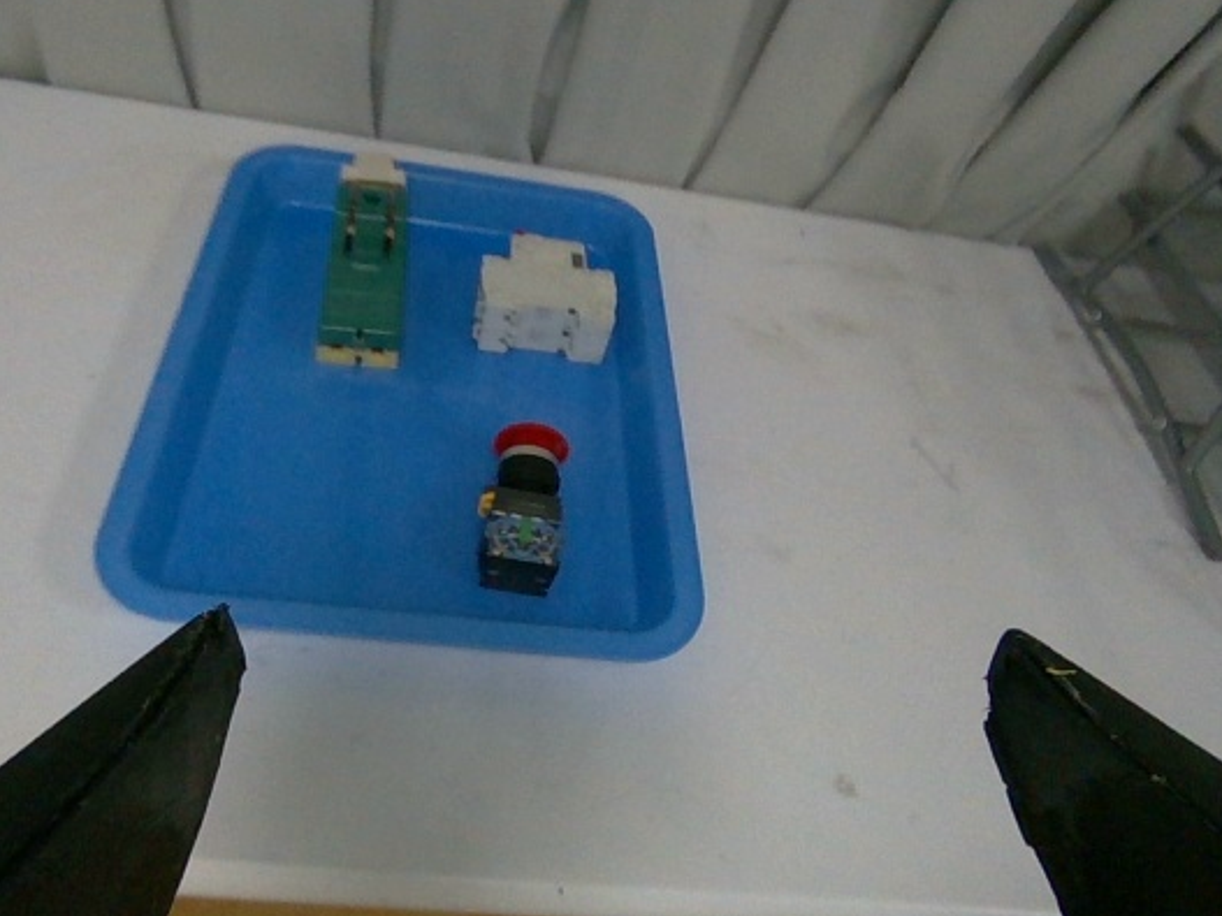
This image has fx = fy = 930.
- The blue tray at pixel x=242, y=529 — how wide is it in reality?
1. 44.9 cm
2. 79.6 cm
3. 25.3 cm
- 3
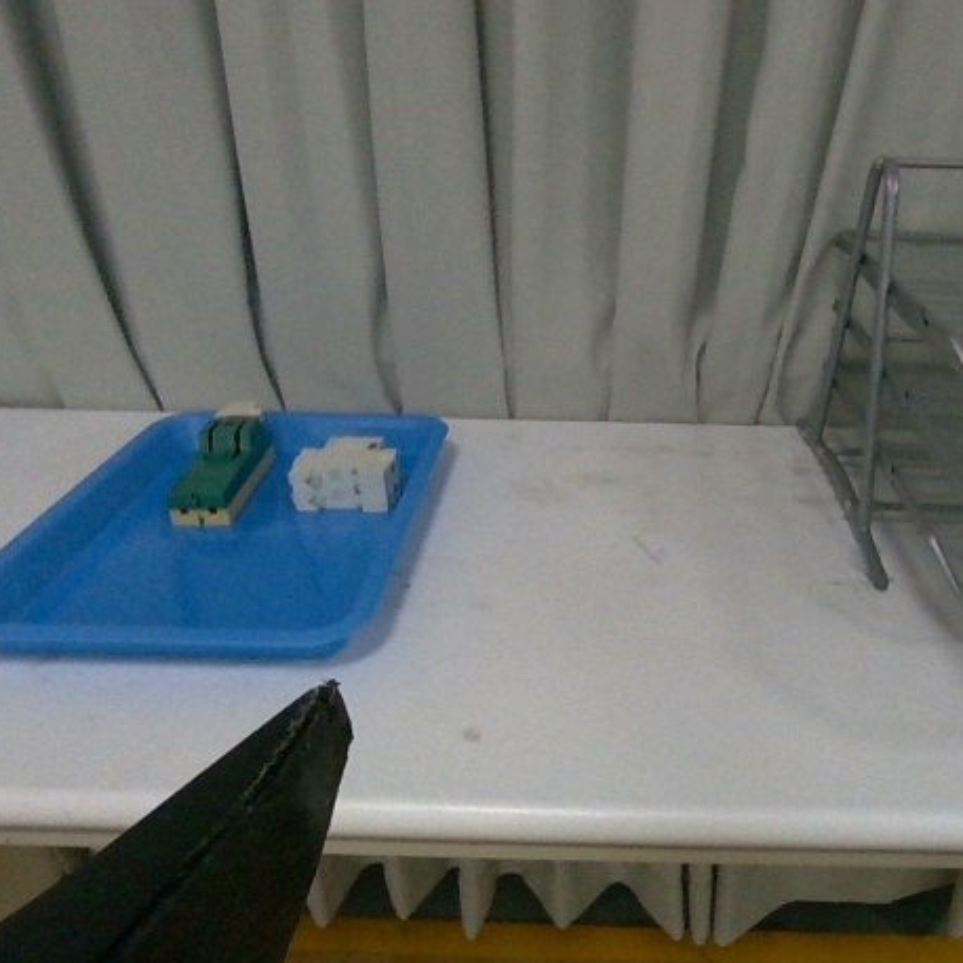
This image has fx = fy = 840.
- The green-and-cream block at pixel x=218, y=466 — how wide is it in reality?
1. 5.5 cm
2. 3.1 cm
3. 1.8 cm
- 1
